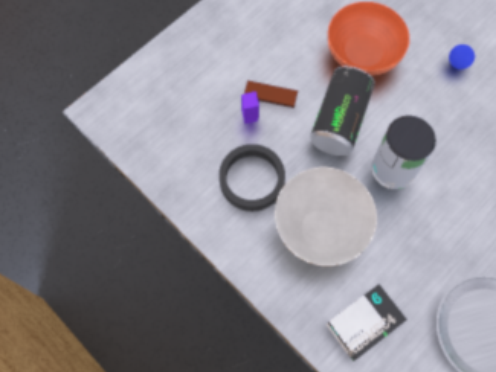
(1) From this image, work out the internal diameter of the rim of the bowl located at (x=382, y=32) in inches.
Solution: Approximately 4.9 inches
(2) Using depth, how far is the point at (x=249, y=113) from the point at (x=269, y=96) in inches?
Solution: Approximately 2.2 inches
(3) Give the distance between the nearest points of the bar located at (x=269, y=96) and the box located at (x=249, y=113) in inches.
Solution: Approximately 0.5 inches
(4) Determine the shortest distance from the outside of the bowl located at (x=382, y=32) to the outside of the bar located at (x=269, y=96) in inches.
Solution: Approximately 3.0 inches
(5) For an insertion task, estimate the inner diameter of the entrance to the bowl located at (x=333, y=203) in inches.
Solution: Approximately 5.2 inches
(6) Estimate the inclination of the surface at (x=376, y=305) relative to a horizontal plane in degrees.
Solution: Approximately 0°
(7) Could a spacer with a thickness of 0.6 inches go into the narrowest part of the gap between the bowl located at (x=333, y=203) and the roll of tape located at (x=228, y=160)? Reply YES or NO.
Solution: YES
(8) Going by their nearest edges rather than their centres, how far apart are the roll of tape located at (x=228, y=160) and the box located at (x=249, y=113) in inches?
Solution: Approximately 1.7 inches
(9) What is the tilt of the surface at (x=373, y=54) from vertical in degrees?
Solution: Approximately 89°
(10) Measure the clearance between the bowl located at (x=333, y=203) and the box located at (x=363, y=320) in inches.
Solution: Approximately 1.9 inches
